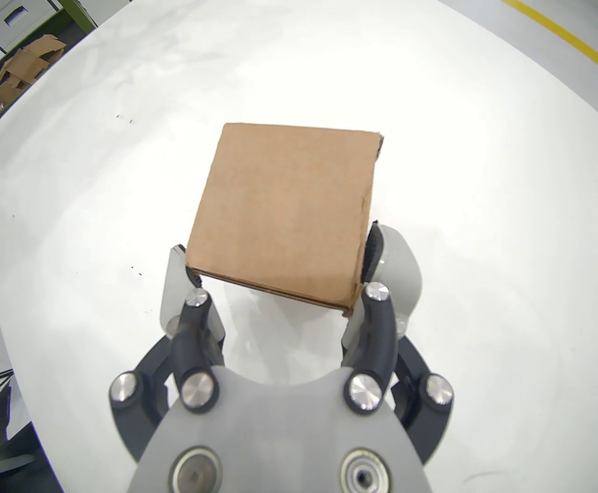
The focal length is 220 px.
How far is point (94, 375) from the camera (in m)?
0.18
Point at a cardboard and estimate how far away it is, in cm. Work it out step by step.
Location: (283, 216)
Endpoints: (201, 198), (368, 223)
Span in pixels = sqrt((368 - 201)**2 + (223 - 198)**2) = 169 px
Actual span ~ 7.7 cm
Distance from the camera = focal length * actual span / span in pixels = 220 * 7.7 / 169 = 10.0 cm
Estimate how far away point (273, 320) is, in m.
0.17
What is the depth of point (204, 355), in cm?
6.5
